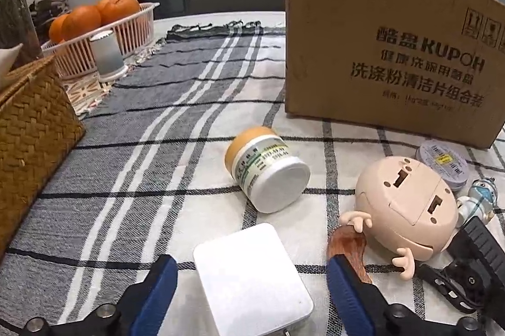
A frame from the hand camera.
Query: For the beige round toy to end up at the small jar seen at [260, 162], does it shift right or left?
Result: left
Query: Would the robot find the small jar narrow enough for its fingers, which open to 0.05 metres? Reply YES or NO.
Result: YES
